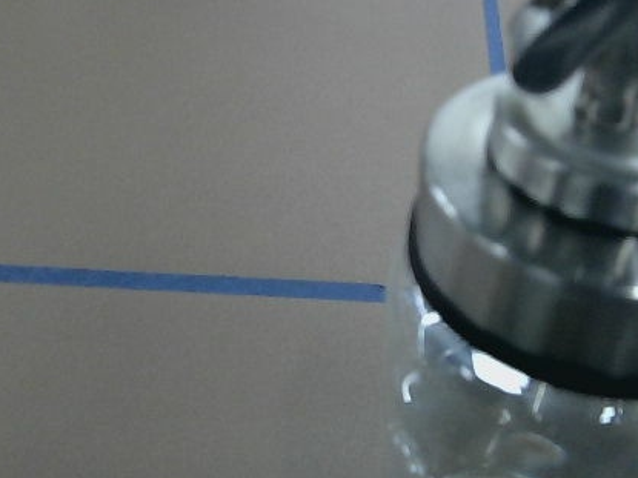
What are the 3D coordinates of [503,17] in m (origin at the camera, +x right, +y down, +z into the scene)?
(0.128, -0.154, 0.485)

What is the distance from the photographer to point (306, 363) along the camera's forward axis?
10.78 inches

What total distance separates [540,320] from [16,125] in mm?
374

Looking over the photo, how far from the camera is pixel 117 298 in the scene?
11.86 inches

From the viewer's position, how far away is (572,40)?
79mm

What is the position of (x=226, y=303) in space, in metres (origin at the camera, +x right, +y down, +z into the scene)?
(-0.038, 0.027, 0.298)

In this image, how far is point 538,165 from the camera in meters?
0.08

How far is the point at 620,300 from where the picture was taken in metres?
0.08

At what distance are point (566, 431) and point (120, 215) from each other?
27.8 centimetres

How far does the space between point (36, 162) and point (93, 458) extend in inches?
7.13

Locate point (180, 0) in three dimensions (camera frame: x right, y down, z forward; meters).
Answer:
(-0.096, -0.167, 0.508)

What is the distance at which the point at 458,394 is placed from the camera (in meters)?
0.10

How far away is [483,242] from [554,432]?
32 millimetres

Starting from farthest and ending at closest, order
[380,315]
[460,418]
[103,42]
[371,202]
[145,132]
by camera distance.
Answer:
[103,42], [145,132], [371,202], [380,315], [460,418]

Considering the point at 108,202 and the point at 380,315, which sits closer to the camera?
the point at 380,315

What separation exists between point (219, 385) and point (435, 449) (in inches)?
6.56

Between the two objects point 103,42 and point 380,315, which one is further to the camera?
point 103,42

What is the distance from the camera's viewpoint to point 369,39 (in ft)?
1.52

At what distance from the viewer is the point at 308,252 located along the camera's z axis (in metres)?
0.32

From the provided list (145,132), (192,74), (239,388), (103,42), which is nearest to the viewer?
(239,388)

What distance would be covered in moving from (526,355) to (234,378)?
7.70 inches

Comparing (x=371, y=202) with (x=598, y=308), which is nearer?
(x=598, y=308)

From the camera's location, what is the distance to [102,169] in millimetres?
366
